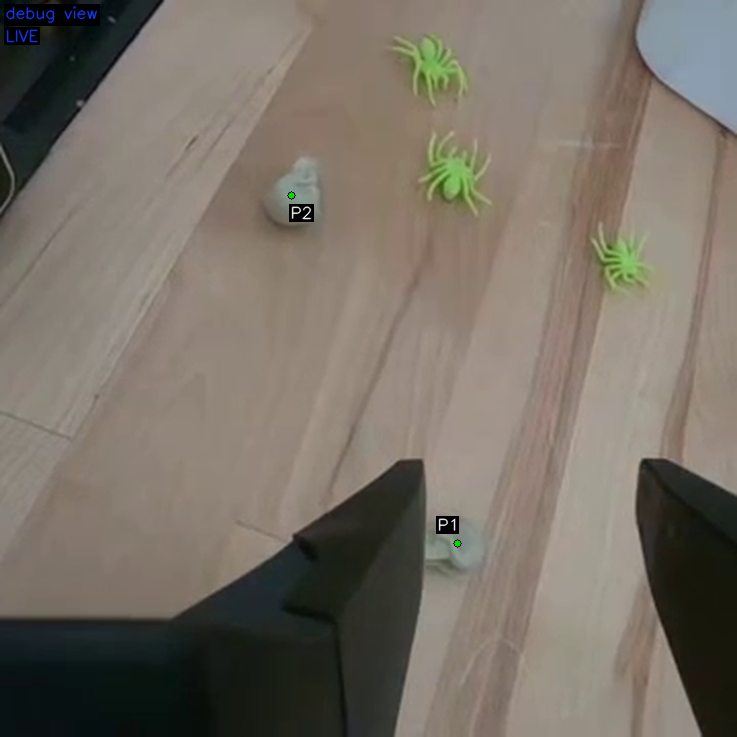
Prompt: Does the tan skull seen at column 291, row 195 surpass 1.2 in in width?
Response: No.

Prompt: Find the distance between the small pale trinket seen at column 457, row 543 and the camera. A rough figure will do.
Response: 8 in.

